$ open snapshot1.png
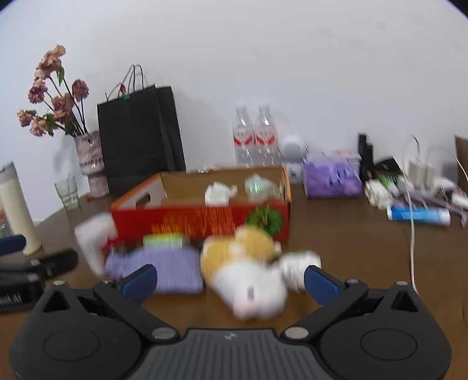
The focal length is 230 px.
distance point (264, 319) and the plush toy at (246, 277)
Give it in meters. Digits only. 0.054
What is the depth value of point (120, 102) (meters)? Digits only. 0.597
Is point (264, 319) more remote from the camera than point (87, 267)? no
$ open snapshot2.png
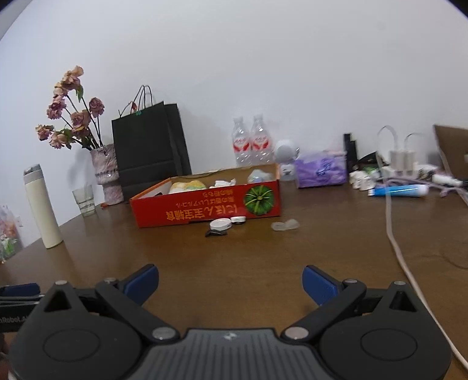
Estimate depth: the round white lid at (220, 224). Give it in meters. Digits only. 0.411
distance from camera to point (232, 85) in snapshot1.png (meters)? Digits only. 0.633
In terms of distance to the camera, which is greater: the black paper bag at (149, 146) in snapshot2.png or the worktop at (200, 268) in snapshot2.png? black paper bag
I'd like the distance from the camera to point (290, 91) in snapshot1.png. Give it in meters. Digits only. 0.611
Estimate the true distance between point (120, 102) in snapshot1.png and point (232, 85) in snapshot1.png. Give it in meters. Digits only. 0.346
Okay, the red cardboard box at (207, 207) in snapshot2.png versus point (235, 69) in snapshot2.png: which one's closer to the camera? red cardboard box at (207, 207) in snapshot2.png
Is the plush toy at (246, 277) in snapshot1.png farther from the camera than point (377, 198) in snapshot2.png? no
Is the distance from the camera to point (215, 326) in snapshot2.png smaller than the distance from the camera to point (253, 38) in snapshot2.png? yes
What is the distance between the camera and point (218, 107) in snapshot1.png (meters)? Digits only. 0.664
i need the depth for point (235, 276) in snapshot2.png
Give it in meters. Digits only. 0.264
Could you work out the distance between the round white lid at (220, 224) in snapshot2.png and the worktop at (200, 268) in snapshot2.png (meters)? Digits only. 0.128
